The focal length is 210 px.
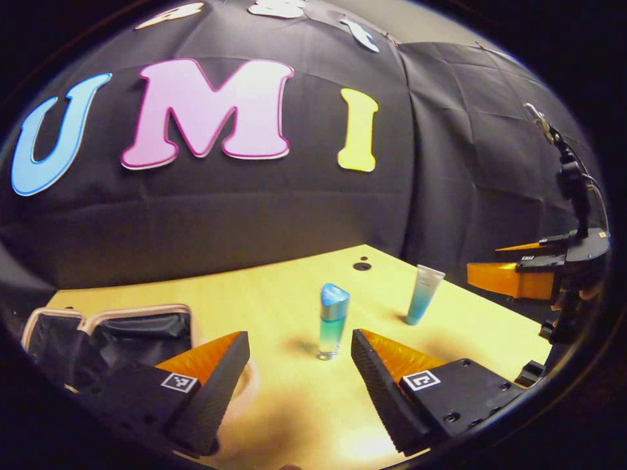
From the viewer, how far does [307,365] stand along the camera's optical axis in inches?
10.34

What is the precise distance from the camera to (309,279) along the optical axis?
0.51 metres

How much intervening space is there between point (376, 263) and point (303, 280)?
249 millimetres

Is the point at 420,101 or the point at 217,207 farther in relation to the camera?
the point at 420,101

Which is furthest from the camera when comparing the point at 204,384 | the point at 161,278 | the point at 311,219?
the point at 311,219

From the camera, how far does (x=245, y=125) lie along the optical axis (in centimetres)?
38.1

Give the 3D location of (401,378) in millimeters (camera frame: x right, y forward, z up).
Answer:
(42, 68, -74)

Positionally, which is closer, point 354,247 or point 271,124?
point 271,124

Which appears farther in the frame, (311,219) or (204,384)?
(311,219)

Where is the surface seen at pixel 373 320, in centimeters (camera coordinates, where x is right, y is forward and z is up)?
(12.4, 37.4, -19.3)

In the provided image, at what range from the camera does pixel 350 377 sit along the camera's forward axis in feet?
0.79

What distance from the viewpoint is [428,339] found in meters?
0.32

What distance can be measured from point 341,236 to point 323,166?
254mm

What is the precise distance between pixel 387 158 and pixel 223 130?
21.34 inches

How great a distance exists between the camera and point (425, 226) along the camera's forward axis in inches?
31.56

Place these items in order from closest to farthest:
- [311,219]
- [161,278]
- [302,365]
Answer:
[302,365]
[161,278]
[311,219]

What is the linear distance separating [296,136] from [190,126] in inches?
9.99

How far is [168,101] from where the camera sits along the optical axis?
255 mm

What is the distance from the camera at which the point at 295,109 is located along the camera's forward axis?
43.1cm

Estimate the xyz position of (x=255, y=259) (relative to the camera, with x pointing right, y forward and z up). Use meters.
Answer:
(-0.150, 0.518, -0.071)

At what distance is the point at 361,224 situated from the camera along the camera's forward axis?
68.3 cm

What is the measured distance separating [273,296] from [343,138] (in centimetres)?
51.0

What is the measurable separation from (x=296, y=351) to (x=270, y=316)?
4.04 inches
